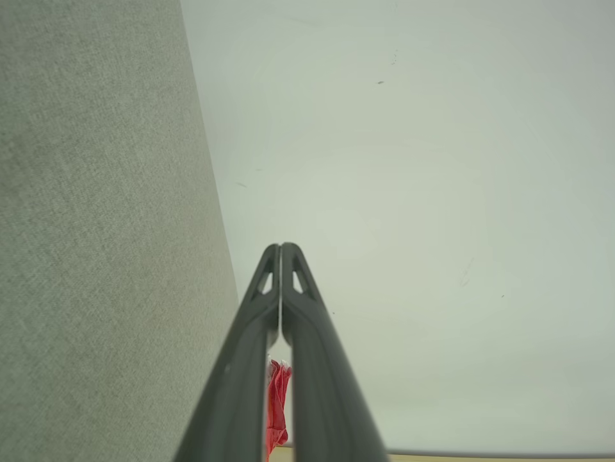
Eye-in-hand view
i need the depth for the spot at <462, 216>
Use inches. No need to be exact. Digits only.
22
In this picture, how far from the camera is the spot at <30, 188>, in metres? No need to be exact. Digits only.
0.14
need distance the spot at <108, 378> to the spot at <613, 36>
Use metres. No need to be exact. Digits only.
0.68
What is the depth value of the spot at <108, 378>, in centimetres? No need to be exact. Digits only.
20
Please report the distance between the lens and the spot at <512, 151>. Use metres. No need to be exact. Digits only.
0.49
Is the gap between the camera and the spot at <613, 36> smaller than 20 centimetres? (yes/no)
no
